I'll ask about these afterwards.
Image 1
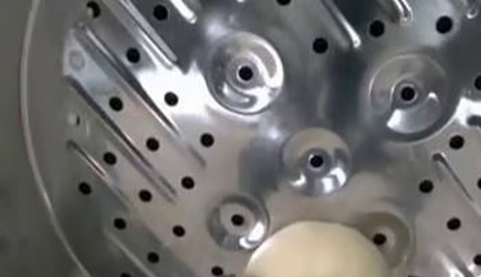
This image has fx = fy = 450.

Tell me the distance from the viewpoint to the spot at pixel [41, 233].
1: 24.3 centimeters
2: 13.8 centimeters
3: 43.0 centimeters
1
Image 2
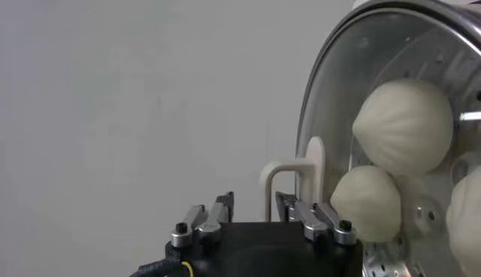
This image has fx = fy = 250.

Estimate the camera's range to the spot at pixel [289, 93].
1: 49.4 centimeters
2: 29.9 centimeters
1
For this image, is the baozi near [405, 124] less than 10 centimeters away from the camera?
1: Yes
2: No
2
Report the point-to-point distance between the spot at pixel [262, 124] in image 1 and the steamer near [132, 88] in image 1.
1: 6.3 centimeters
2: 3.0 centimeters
1
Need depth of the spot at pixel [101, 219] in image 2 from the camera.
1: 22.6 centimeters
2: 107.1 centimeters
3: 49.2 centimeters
3
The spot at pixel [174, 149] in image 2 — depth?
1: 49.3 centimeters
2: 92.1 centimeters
1
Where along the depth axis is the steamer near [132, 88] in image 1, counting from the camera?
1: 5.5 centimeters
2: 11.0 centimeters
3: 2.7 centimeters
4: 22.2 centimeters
4
